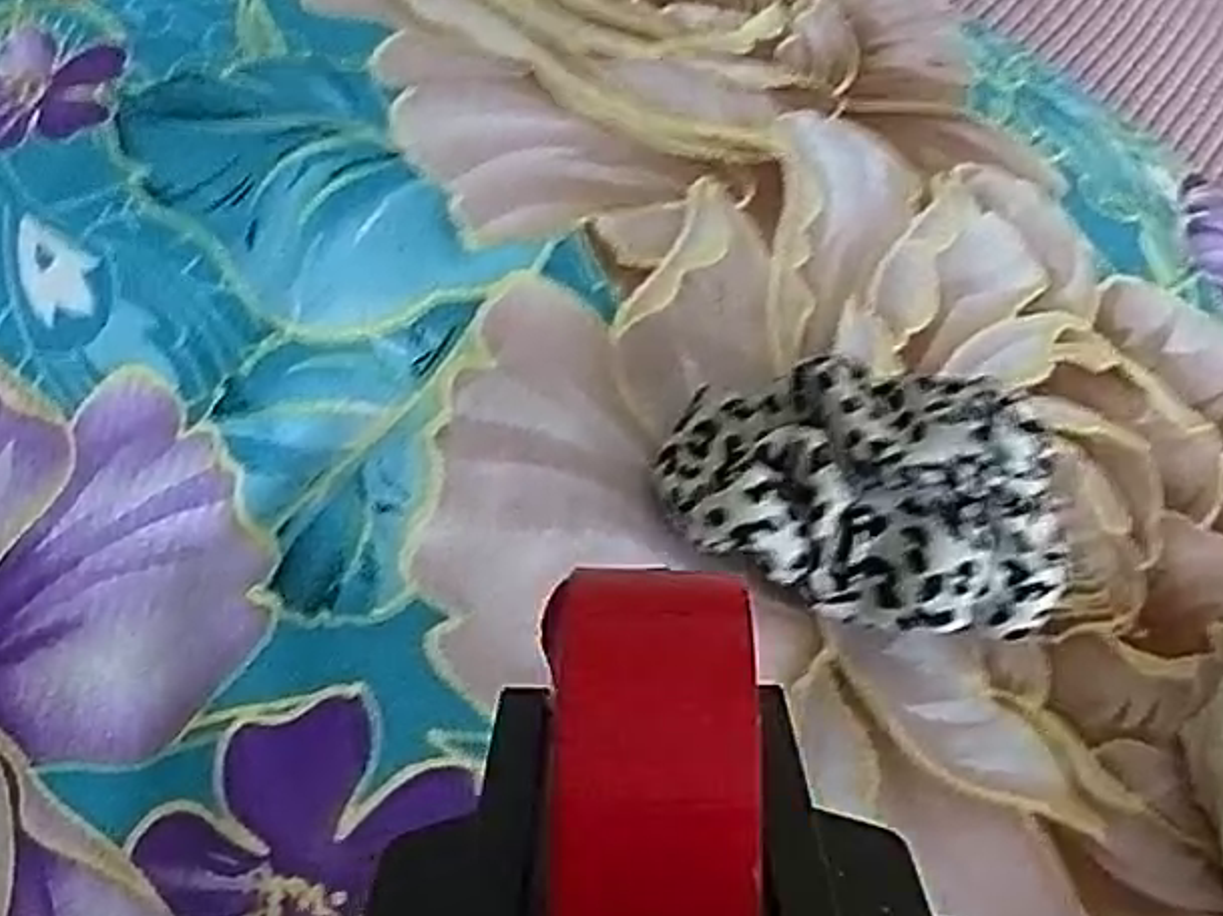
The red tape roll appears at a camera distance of 86 mm.
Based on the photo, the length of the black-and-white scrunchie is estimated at 85 mm.
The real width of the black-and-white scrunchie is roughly 47 mm.
